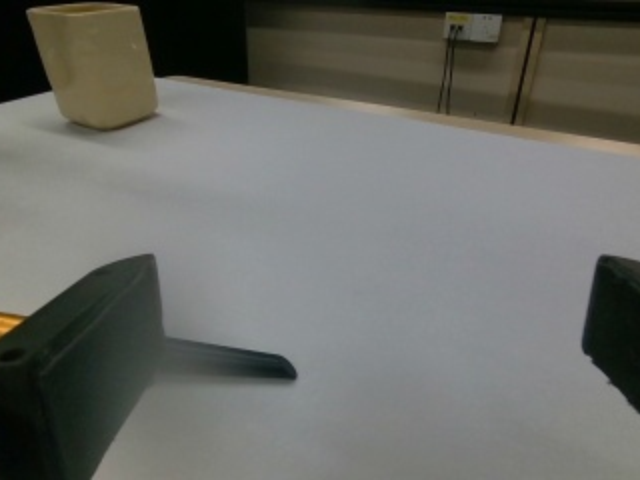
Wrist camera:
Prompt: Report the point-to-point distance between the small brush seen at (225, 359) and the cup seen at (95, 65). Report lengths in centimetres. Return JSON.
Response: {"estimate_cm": 35.6}

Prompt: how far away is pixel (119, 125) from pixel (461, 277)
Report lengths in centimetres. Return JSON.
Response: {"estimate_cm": 38.2}

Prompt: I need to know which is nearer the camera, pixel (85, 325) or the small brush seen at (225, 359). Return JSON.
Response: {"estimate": "pixel (85, 325)"}

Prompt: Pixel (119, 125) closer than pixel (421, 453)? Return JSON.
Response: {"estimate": false}

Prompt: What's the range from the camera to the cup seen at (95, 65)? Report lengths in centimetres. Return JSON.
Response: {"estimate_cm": 41.1}

